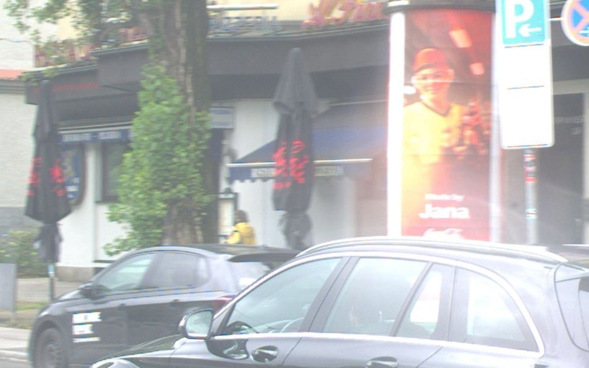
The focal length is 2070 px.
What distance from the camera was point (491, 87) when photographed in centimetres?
2416

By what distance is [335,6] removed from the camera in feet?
117

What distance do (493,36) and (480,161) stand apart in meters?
1.46

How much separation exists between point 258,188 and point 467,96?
44.9 ft

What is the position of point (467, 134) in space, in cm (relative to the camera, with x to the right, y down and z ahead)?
(200, -57, 2407)

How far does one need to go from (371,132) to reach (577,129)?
3.41 meters

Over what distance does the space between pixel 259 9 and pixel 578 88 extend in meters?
6.84

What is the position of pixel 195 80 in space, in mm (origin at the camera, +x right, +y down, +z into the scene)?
(-1390, -1437, 29147)

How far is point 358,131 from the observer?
34.8m

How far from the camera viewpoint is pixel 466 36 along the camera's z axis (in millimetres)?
24119

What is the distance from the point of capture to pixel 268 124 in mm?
37416

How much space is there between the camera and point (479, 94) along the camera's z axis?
24.1 metres

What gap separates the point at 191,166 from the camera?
28.9 metres

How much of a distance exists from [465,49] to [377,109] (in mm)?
11668

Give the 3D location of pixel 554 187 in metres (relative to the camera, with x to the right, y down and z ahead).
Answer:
(4.16, 0.05, 33.10)

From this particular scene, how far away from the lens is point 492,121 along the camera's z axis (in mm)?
24149

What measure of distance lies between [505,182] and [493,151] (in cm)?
41

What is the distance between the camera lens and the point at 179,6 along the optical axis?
94.4 feet
